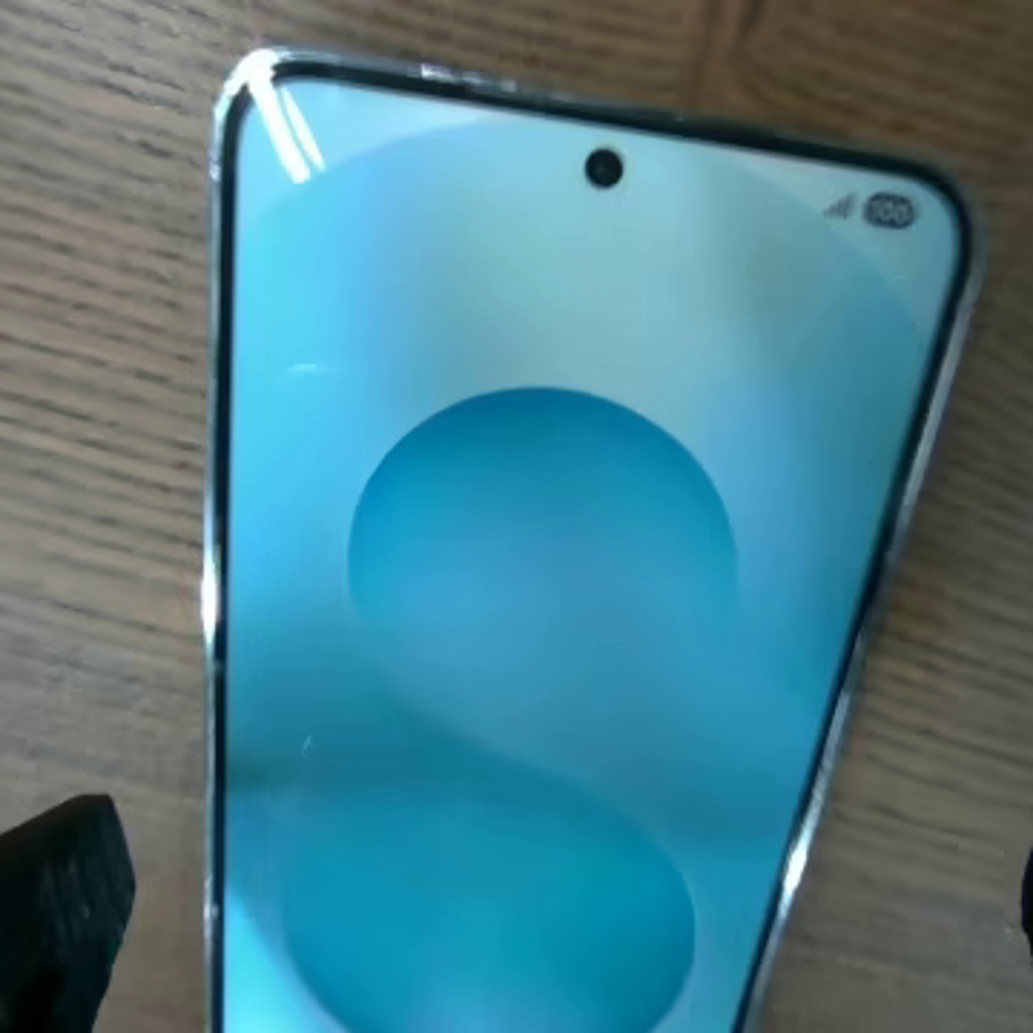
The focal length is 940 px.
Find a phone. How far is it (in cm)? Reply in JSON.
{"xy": [595, 317], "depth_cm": 8.8}
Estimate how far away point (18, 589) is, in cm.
10.9
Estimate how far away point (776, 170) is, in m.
0.08
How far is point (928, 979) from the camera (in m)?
0.13
